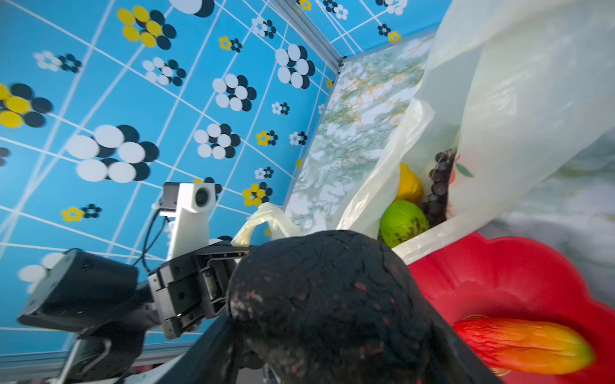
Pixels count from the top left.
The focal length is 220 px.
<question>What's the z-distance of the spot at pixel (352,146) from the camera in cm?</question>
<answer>~57 centimeters</answer>
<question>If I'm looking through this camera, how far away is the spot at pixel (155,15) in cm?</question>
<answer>~49 centimeters</answer>
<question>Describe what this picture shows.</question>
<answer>A robot gripper's wrist camera view shows a dark, rough, rounded object up close, with a second robot arm, a white plastic bag of fruit, a red dish holding a red, orange and yellow fruit, a marble-patterned surface and a blue wall patterned with flowers.</answer>
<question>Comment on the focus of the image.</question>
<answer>The image is somewhat soft, with blur visible in parts such as the left and right edges.</answer>
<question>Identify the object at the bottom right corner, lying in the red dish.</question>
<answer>It is an elongated fruit coloured red, orange and yellow with a green tip, resembling a mango or papaya.</answer>
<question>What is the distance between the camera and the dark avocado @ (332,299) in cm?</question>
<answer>~7 centimeters</answer>
